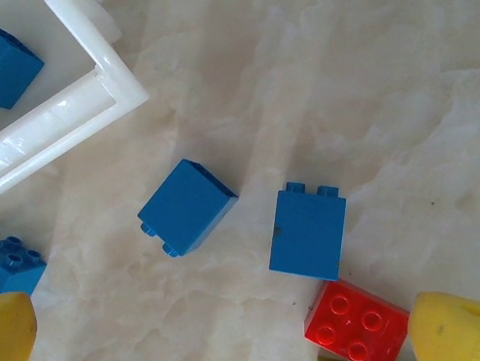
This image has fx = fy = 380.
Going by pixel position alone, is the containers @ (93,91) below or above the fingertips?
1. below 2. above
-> 2.
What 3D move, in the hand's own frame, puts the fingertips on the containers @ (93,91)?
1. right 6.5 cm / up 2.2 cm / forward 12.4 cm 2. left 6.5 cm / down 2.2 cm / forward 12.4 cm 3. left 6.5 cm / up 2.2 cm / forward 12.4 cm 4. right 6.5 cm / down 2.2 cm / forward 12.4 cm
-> 3.
